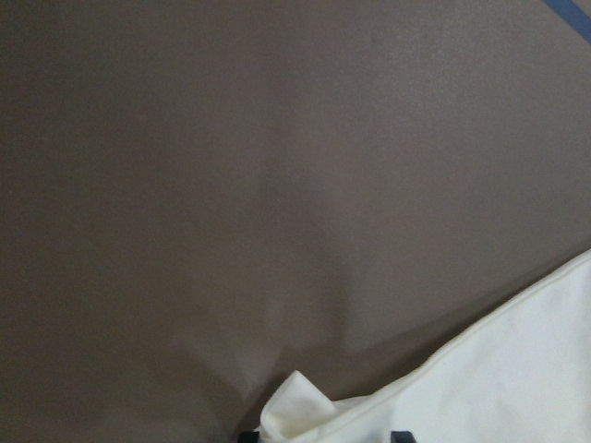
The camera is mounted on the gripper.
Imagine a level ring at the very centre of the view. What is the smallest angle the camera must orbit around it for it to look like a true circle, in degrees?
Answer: Roughly 18°.
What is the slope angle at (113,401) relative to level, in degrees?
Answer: Roughly 0°.
